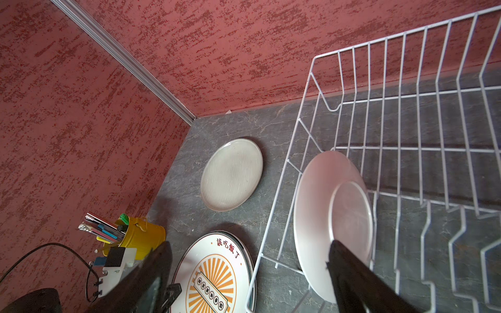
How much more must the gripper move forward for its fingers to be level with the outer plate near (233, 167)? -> 37.1 cm.
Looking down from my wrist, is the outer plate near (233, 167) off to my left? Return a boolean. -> True
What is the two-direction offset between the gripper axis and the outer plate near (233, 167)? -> Left by 4.3 cm; down by 17.2 cm.
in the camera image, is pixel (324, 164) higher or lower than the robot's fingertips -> Higher.
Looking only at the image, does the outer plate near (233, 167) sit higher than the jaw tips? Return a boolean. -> True.
